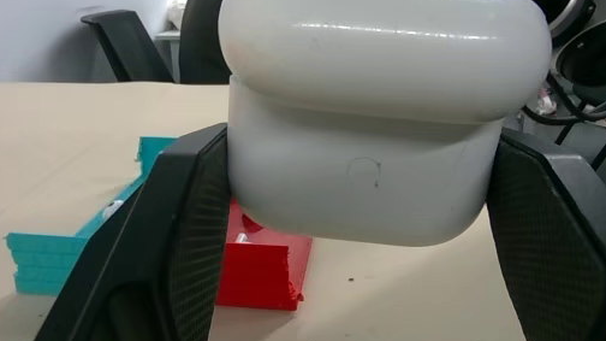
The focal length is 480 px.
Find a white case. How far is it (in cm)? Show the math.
Pixel: (374, 119)
Edges: (229, 93), (502, 124)
Span in the image = √((502 − 229)² + (124 − 93)²) = 275 px
True span ≈ 5.0 cm
Depth = focal length × true span / span in the image = 480 × 5.0 / 275 = 8.7 cm
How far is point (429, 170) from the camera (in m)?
0.08
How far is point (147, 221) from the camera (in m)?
0.07
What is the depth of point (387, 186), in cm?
8.5
